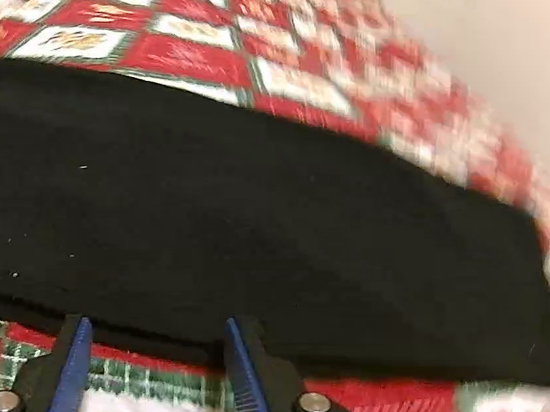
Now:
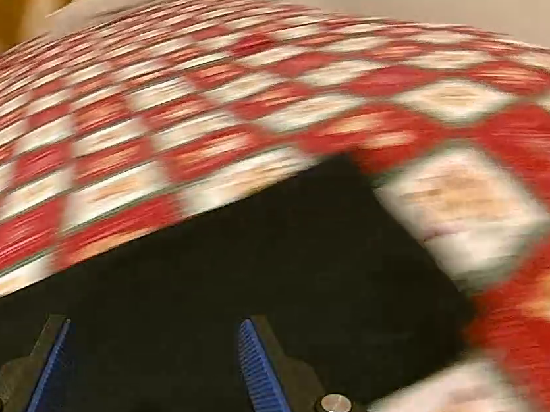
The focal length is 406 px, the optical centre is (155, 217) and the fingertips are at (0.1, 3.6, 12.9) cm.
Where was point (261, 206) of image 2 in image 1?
[451, 195]
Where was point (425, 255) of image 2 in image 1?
out of view
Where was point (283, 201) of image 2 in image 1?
[468, 205]
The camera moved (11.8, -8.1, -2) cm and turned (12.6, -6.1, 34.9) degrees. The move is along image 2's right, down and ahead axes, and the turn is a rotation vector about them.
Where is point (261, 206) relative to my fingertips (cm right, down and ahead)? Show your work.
Match in image 1: (451, 195)
Lens distortion: too large to triangulate
Depth by eye ≈ 21.8 cm
Right of the camera = (x - centre x) × depth / focal length = (261 - 155) × 21.8 / 406 = 5.7 cm
Down from the camera = (y - centre y) × depth / focal length = (206 - 217) × 21.8 / 406 = -0.6 cm
Offset = (right, down, depth) - fingertips = (5.7, -0.6, 21.8) - (0.1, 3.6, 12.9) = (5.6, -4.2, 8.9) cm
Would closing now pinch that exact spot? no
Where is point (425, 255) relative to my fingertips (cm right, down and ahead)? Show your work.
Match in image 1: out of view, so can't triangulate
Depth by eye ≈ 15.5 cm
Right of the camera ≈ 12.3 cm
Down from the camera ≈ 1.7 cm
Offset = (right, down, depth) - fingertips = (12.3, 1.7, 15.5) - (0.1, 3.6, 12.9) = (12.2, -1.9, 2.6) cm
Would closing now pinch that exact spot? no
